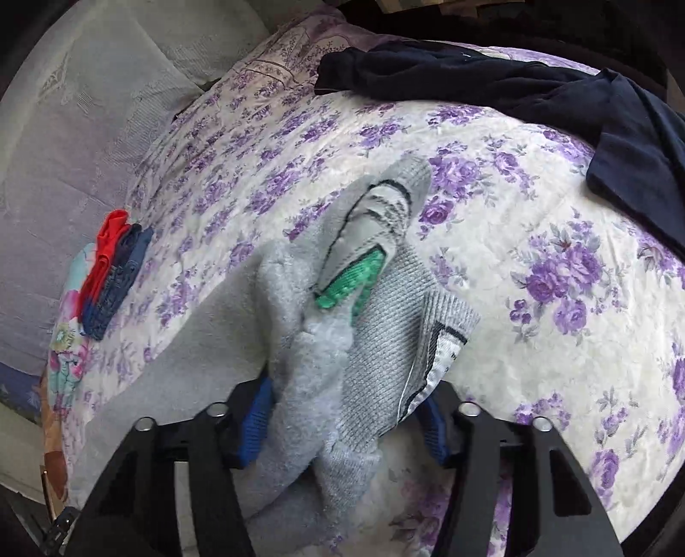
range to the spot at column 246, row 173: 30.5cm
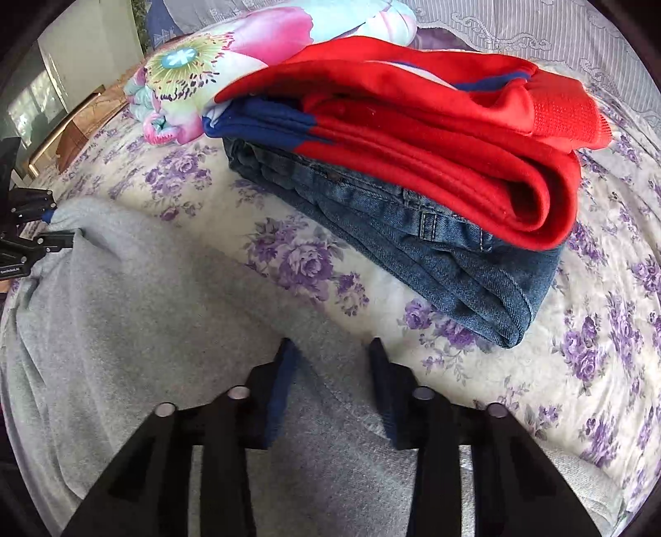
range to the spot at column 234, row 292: 13.3cm
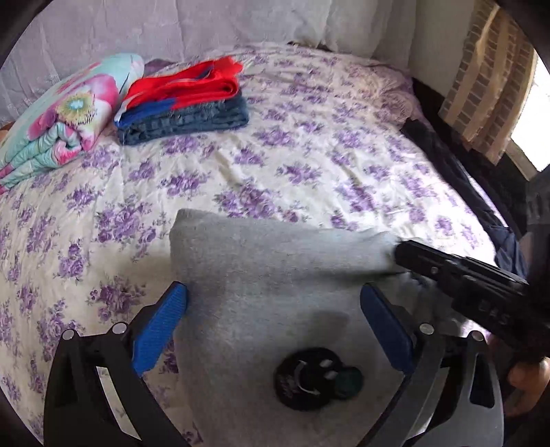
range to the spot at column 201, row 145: 30.5cm
